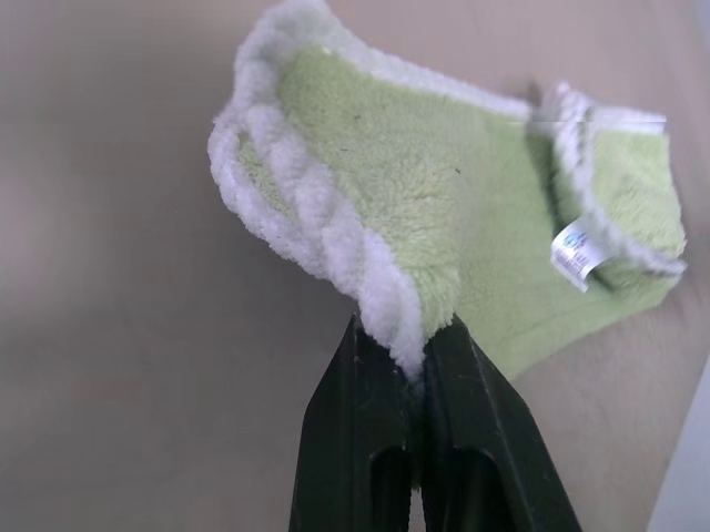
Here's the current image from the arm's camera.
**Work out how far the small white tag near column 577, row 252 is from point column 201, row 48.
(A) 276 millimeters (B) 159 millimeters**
(B) 159 millimeters

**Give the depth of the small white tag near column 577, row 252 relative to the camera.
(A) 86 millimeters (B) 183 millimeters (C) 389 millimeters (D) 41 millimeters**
(B) 183 millimeters

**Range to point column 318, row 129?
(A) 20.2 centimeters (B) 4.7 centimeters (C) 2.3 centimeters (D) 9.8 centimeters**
(D) 9.8 centimeters

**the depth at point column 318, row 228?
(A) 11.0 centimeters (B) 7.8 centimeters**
(B) 7.8 centimeters

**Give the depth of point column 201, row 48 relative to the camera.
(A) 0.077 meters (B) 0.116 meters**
(B) 0.116 meters

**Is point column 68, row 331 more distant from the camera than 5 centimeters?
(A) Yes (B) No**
(A) Yes

